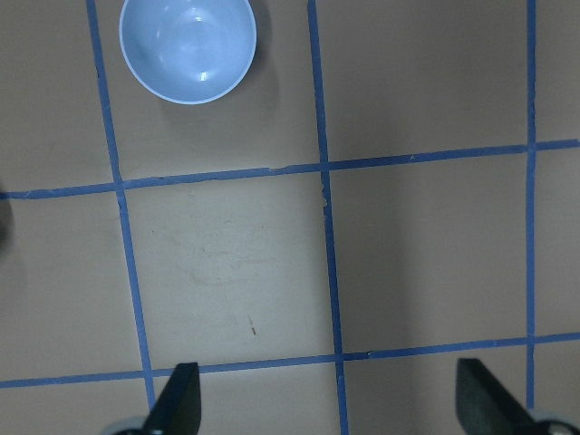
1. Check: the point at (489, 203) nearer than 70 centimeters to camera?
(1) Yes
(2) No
1
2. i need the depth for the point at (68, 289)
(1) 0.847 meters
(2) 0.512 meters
2
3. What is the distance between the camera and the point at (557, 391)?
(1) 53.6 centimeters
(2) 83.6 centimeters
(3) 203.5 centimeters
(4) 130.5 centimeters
1
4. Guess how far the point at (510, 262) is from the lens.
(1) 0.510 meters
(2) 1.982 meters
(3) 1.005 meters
1
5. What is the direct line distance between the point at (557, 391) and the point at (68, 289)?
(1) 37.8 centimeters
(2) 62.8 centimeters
2
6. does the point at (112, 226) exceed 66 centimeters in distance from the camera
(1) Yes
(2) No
2
